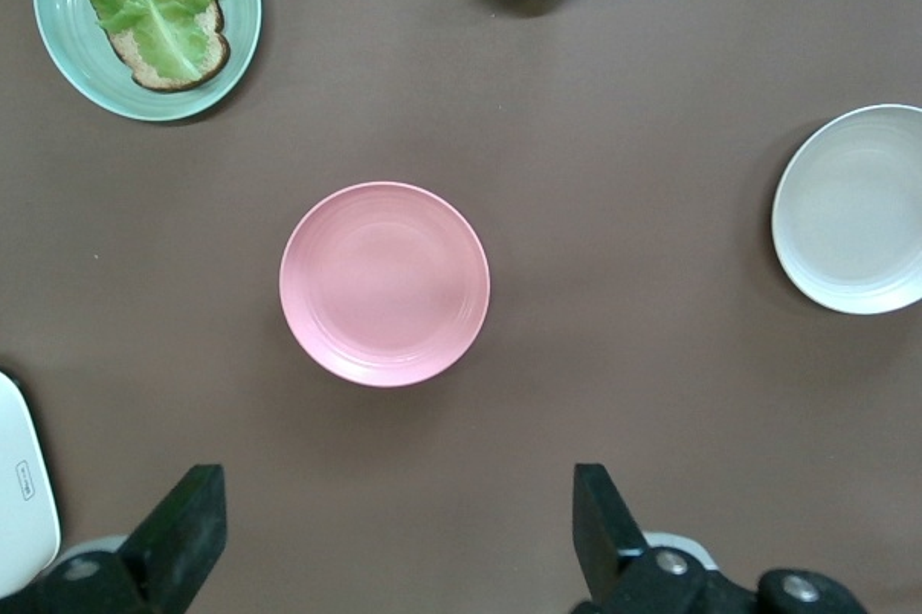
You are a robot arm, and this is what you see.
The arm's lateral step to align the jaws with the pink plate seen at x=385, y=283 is 4.2cm left.
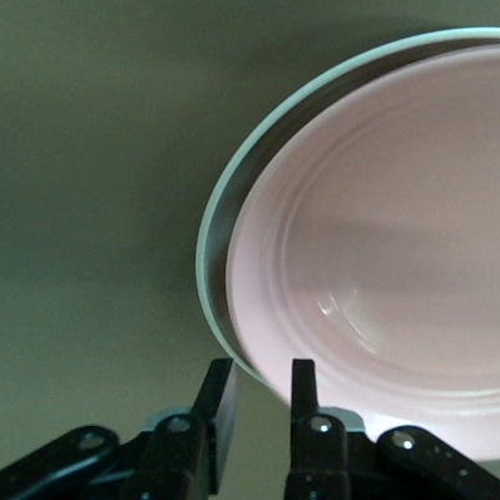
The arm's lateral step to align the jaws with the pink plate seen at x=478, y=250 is 9.8cm right.
